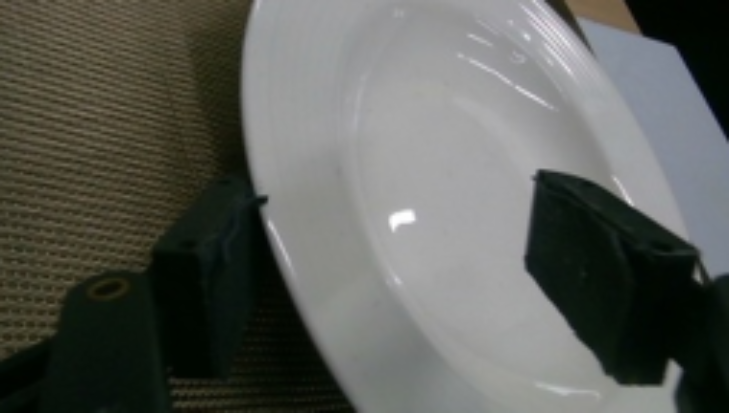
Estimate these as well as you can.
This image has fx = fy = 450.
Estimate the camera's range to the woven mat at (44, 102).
10.6 cm
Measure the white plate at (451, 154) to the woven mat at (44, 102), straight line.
13.6 cm
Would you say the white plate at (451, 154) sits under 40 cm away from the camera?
Yep
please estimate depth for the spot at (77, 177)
10.5 cm
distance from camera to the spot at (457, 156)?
18.3 cm
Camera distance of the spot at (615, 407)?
15.2 cm
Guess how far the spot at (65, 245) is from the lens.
9.9 cm
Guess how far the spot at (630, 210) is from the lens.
8.3 cm
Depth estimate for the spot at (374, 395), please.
9.1 cm
